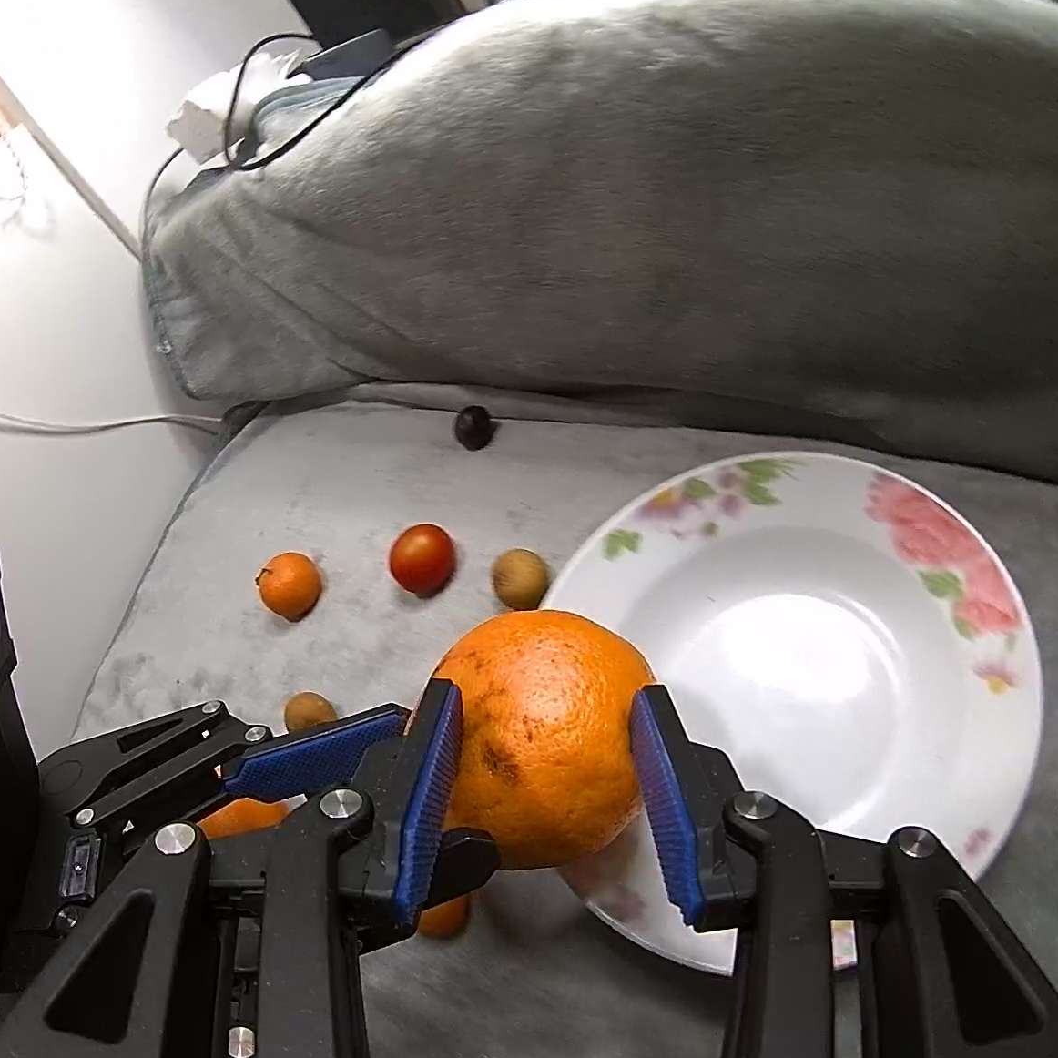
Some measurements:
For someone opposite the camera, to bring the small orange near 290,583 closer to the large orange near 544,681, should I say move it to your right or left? left
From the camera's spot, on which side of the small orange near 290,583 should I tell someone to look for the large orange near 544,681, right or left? right
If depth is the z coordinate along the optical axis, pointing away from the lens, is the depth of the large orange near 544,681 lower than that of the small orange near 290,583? yes
